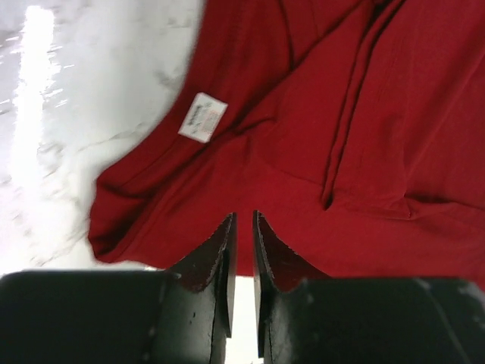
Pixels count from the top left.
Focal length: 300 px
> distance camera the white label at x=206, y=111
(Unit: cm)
That's 17.8 cm.
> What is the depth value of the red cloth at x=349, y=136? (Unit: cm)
Approximately 22.6 cm.
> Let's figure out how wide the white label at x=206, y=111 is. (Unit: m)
Close to 0.018 m.
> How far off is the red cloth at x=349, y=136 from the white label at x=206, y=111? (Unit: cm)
They're about 11.4 cm apart.
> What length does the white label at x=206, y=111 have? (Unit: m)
Roughly 0.027 m at its longest.
